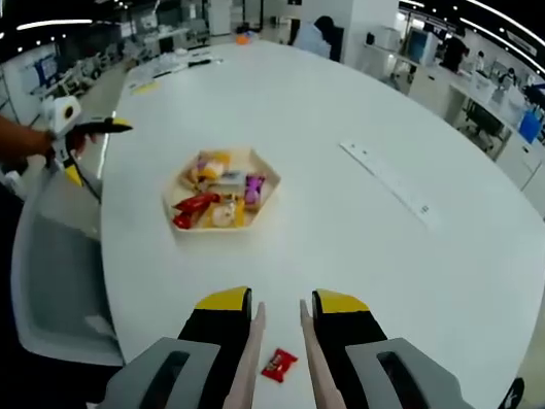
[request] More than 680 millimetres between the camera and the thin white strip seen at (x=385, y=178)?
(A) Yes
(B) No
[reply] (B)
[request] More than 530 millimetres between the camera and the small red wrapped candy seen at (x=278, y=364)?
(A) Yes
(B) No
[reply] (B)
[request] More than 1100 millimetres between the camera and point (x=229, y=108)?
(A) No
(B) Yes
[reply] (A)
